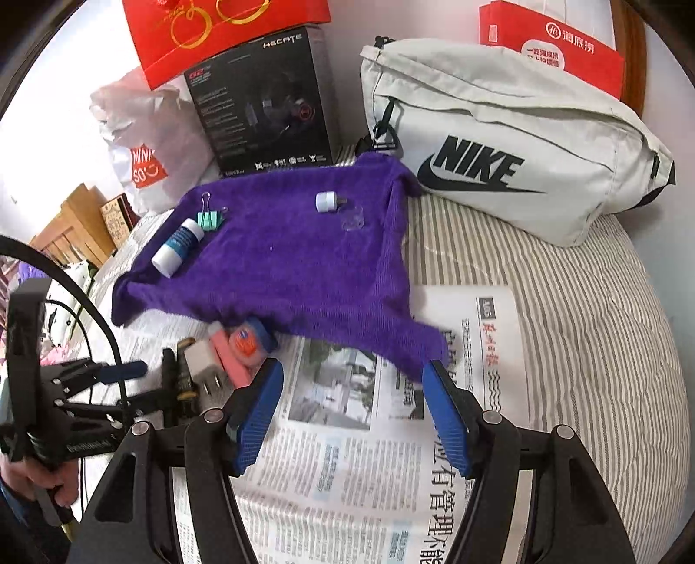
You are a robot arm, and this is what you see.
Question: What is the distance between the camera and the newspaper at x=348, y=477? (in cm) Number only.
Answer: 14.4

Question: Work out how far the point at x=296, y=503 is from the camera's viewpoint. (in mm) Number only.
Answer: 133

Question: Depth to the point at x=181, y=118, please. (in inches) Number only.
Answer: 11.8

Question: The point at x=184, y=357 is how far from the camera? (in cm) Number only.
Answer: 20.6

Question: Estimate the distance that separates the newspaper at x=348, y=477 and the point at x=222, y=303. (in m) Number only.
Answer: 0.166

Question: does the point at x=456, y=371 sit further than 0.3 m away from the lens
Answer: no

